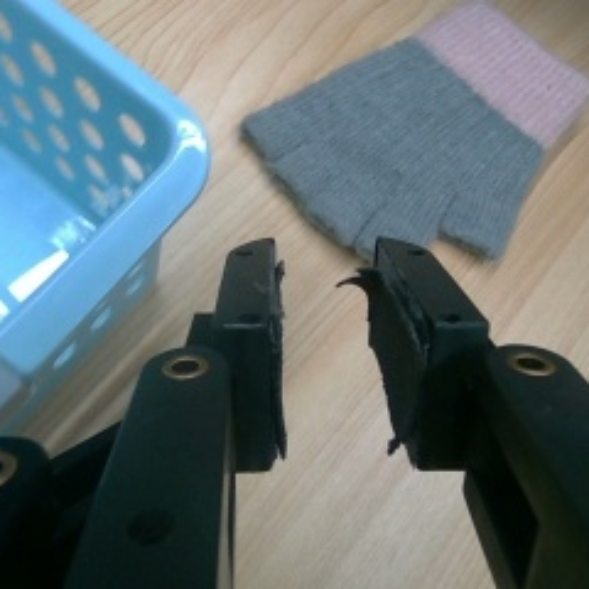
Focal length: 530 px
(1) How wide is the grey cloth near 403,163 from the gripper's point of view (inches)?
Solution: 4.4 inches.
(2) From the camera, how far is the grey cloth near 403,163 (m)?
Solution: 0.235 meters.
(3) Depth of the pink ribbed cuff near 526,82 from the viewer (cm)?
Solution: 27.4 centimeters.
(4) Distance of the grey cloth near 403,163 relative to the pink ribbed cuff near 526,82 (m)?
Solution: 0.097 meters.
